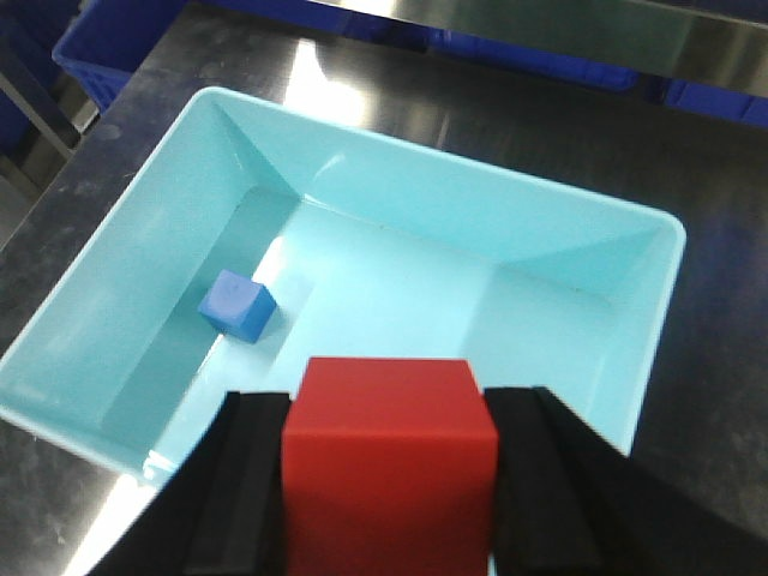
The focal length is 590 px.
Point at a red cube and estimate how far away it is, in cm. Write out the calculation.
Position in the image: (390, 441)
Edges: (282, 466), (496, 466)
Apparent size = 496 - 282 = 214 px
Physical size: about 3.4 cm
Depth = focal length * physical size / apparent size = 590 * 3.4 / 214 = 9.4 cm
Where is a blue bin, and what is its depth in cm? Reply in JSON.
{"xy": [393, 249], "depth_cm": 44.7}
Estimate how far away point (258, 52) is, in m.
0.564
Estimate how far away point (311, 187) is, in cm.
45.7
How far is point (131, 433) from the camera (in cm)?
39.4
